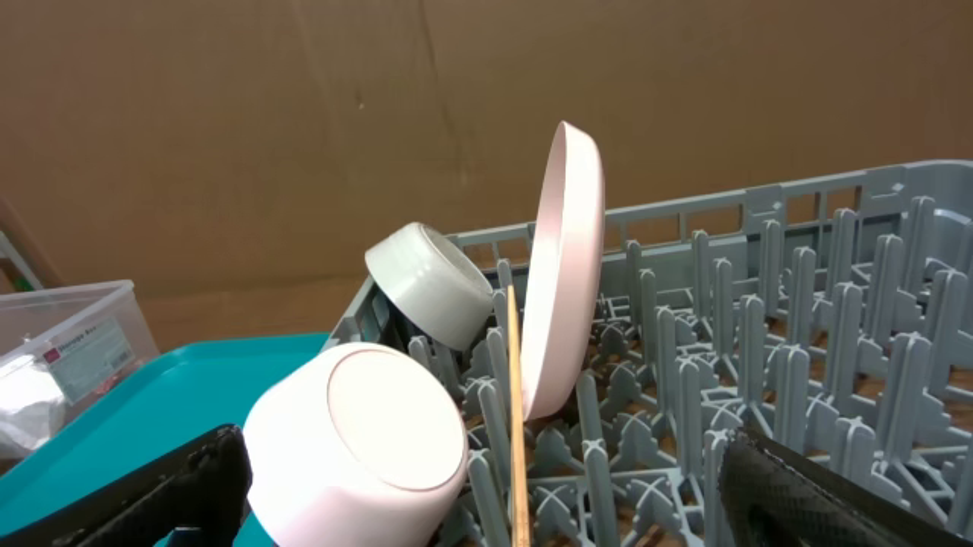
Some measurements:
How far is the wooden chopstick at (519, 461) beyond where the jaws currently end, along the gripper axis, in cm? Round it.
13
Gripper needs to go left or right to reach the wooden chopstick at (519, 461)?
right
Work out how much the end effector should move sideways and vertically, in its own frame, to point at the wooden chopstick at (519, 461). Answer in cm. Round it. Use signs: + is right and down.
[2, 14]
